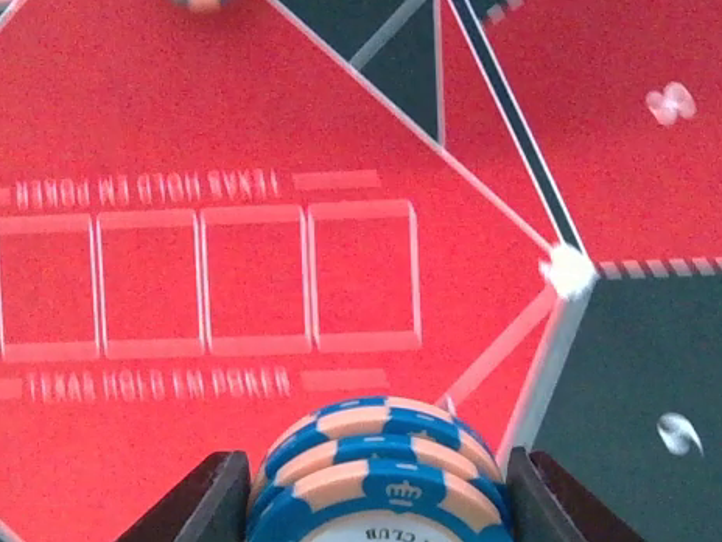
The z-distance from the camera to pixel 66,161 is 8.2 inches.
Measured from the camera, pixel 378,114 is 7.9 inches away.
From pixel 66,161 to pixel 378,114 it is 4.2 inches.
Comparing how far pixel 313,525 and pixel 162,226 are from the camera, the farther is pixel 162,226.
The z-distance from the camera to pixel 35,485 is 8.4 inches.
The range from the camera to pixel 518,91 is 7.8 inches.
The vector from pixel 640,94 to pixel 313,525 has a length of 6.9 inches.
